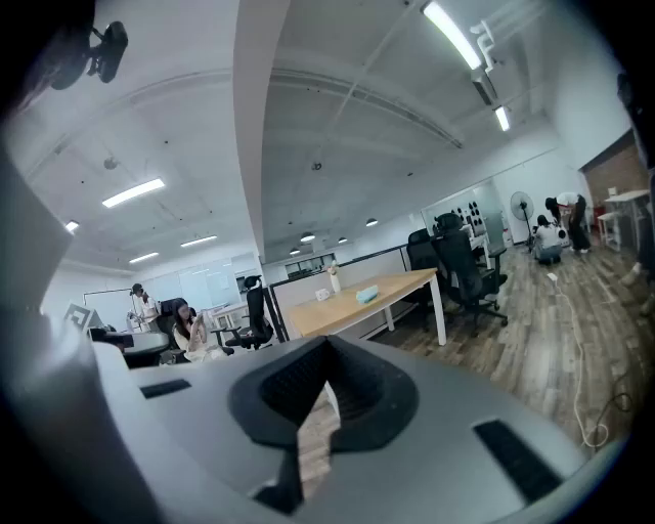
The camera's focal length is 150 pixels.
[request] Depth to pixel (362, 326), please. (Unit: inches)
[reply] Its depth is about 68.6 in.
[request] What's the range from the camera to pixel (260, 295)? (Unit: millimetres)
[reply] 1685 mm, roughly.
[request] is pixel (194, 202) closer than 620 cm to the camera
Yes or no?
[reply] Yes
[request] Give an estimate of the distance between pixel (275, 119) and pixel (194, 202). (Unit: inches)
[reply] Just about 115.1 in.
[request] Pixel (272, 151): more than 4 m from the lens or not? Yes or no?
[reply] No
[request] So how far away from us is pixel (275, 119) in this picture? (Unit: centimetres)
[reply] Pixel (275, 119) sits about 195.0 cm away.
